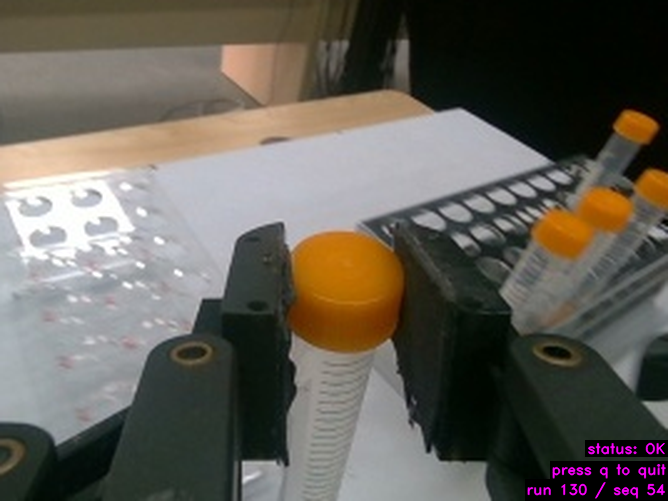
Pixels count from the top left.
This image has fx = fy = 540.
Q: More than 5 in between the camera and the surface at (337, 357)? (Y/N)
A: N
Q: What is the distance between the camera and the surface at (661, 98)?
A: Close to 41.6 in.
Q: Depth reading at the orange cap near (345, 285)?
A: Roughly 3.6 in from the viewpoint.
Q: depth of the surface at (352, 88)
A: Close to 63.0 in.
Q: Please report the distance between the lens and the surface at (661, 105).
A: Approximately 41.7 in.
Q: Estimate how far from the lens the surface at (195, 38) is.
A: 62.7 in, roughly.
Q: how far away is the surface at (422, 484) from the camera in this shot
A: The surface at (422, 484) sits about 10.4 in away.
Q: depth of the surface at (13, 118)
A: About 66.8 in.
